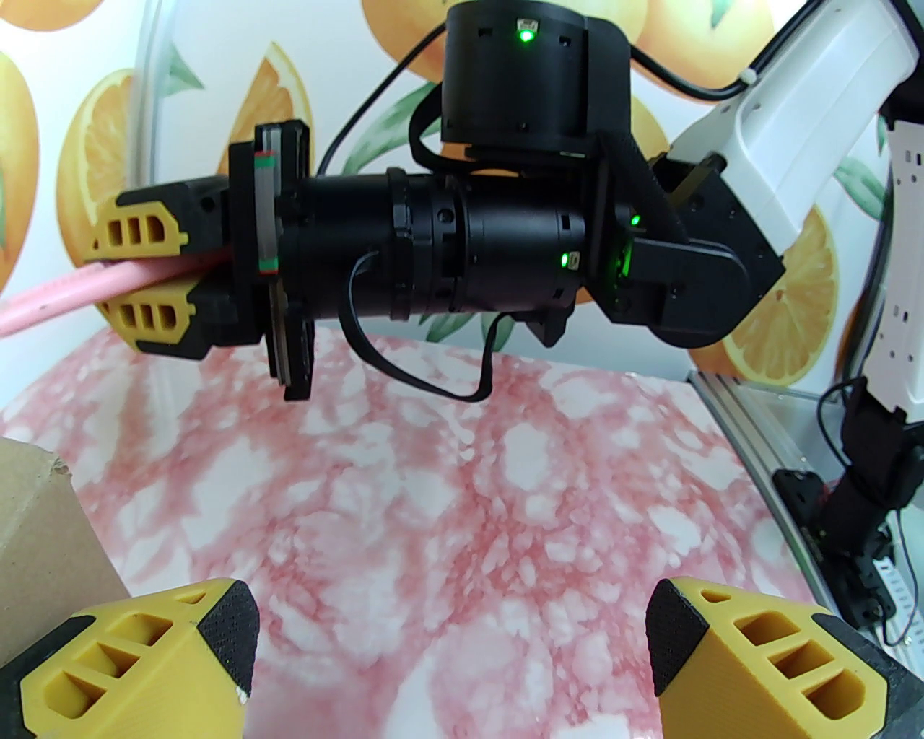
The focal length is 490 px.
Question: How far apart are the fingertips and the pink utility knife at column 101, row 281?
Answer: The Euclidean distance from the gripper fingertips to the pink utility knife at column 101, row 281 is 5.9 in.

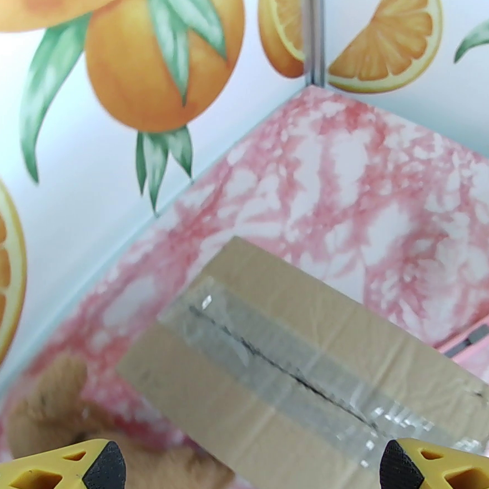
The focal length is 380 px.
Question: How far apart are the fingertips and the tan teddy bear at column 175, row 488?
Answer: The Euclidean distance from the gripper fingertips to the tan teddy bear at column 175, row 488 is 7.0 in.

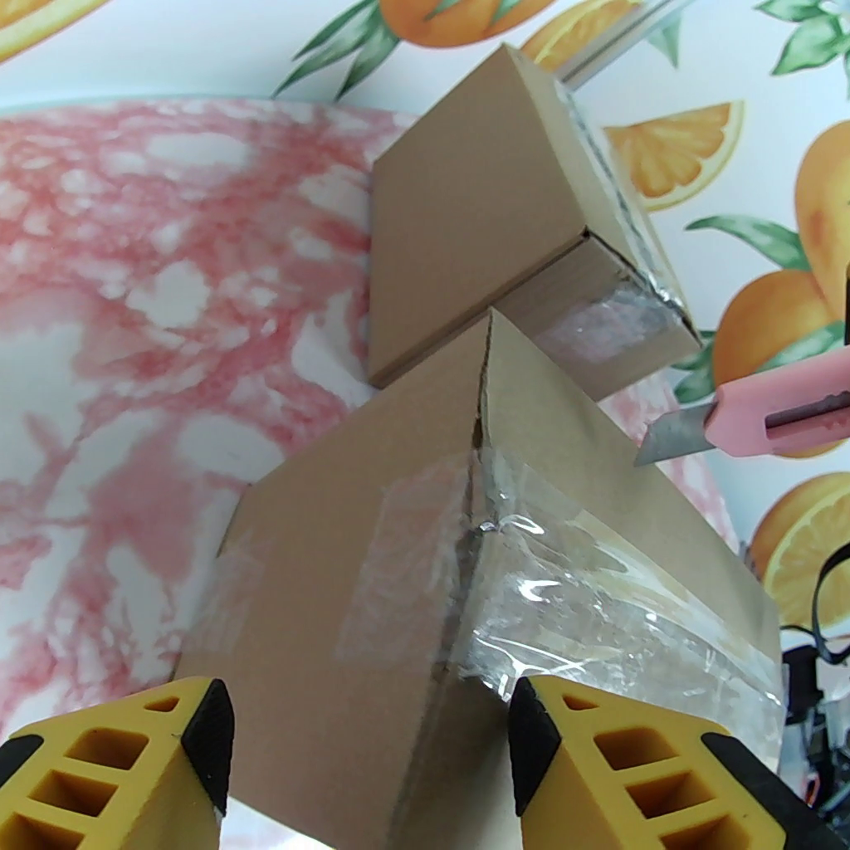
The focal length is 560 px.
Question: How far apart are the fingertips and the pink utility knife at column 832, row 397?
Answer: The Euclidean distance from the gripper fingertips to the pink utility knife at column 832, row 397 is 4.8 in.

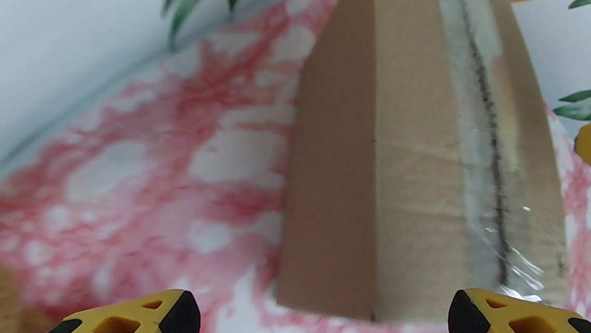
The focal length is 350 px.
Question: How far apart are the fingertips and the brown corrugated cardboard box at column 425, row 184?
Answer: The Euclidean distance from the gripper fingertips to the brown corrugated cardboard box at column 425, row 184 is 2.9 in.

